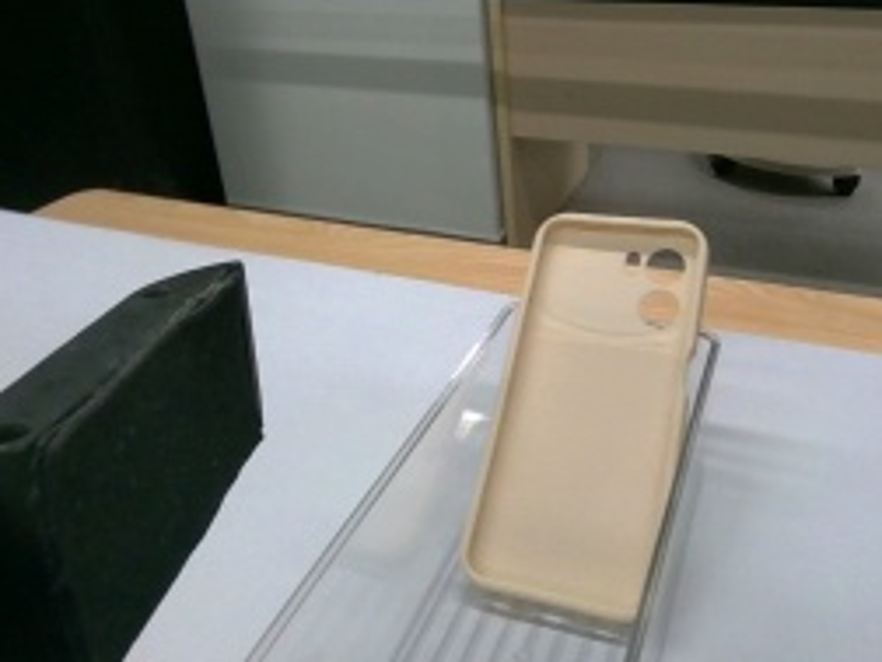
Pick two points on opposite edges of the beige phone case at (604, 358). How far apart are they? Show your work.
True size ~ 16.7 cm
Edges: (546, 601), (637, 223)
Size in pixels = sqrt((637 - 546)**2 + (601 - 223)**2) = 389 px
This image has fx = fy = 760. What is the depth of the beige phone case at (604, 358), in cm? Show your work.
Depth = focal length * true size / size in pixels = 760 * 16.7 / 389 = 32.6 cm
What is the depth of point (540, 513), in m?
0.306
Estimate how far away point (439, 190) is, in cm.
175.7
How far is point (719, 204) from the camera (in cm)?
205.2
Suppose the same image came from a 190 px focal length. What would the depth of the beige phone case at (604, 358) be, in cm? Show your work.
Depth = focal length * true size / size in pixels = 190 * 16.7 / 389 = 8.2 cm
